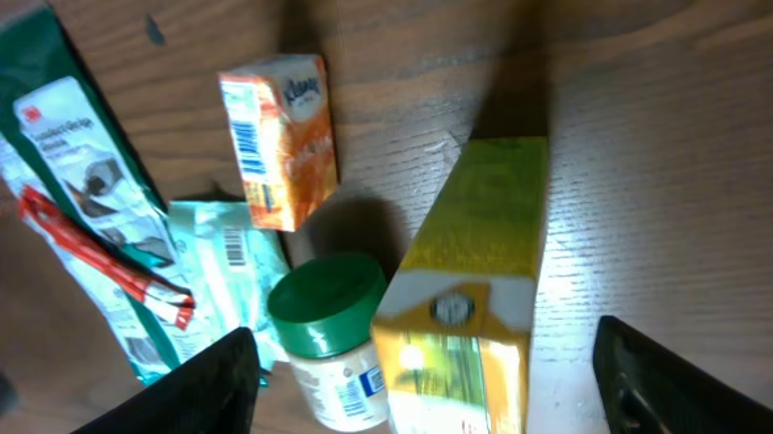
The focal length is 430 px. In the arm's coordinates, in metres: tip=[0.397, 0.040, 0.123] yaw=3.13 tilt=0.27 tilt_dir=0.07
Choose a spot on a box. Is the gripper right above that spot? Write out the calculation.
Box: pixel (453, 321)
Going straight down, the gripper lands at: (421, 342)
Gap right in the picture ≈ 0.007 m
Gap up in the picture ≈ 0.004 m
Picture right, in the arm's axes = (cos(yaw), sin(yaw)) = (cos(3.13), sin(3.13)) = (-1.000, 0.012)
Picture up, in the arm's axes = (-sin(yaw), cos(yaw)) = (-0.012, -1.000)
Move = gap right * picture right + gap up * picture up = 0.007 * (-1.000, 0.012) + 0.004 * (-0.012, -1.000) = (-0.007, -0.004) m
New position = tip + move = (0.397, 0.040) + (-0.007, -0.004) = (0.390, 0.036) m
Length of the move = sqrt((-0.007)^2 + (-0.004)^2) = 0.008 m
Lined up (within 0.02 m)? 0.008 < 0.02, so yes
